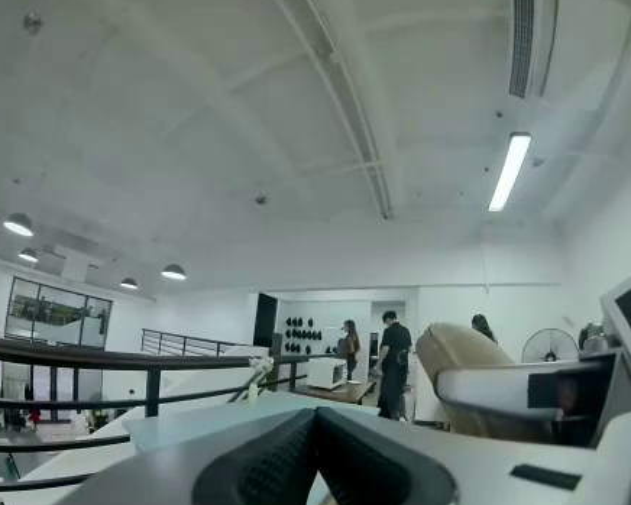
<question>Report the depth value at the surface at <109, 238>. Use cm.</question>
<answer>442.6 cm</answer>
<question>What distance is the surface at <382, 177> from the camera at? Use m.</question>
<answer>2.870 m</answer>
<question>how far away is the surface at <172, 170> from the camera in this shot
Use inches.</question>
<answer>122.2 in</answer>
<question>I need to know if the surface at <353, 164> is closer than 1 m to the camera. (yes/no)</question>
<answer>no</answer>
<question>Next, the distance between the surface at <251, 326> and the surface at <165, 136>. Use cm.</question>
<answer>384.2 cm</answer>
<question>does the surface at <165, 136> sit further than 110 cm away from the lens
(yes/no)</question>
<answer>yes</answer>
